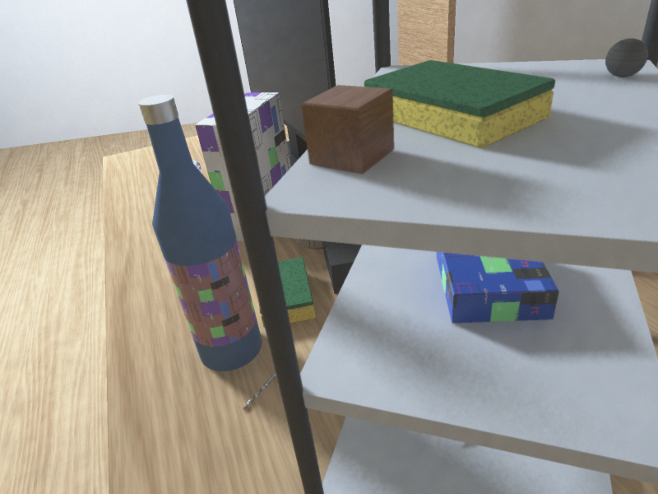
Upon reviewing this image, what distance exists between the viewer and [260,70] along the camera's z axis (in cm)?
103.7

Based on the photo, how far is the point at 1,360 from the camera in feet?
5.45

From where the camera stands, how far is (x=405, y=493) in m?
0.39

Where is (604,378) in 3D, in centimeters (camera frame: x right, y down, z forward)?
(17.4, 8.3, 29.8)

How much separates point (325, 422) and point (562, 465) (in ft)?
0.70

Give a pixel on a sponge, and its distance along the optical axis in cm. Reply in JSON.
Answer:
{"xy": [466, 100], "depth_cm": 27.1}

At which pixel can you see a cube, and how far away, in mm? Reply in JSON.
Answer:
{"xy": [349, 128], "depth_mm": 250}

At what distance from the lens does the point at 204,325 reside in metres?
0.50

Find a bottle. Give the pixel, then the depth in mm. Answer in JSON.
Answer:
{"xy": [200, 247], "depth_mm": 451}

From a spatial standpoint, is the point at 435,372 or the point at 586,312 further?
the point at 586,312

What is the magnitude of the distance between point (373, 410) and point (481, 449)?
0.17 metres

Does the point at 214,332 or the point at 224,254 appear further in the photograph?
the point at 214,332

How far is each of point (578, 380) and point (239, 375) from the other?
35.7 centimetres

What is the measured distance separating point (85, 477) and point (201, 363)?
3.182ft

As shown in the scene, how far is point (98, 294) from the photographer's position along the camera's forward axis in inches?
76.02

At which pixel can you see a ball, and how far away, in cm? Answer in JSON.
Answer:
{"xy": [627, 58], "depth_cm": 34.0}

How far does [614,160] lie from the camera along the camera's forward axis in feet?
0.80

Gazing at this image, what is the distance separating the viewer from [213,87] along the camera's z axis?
0.20 m

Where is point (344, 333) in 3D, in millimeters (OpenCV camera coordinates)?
(12, 65, 356)

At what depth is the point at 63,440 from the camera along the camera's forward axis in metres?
1.35

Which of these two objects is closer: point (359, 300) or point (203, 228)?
point (359, 300)
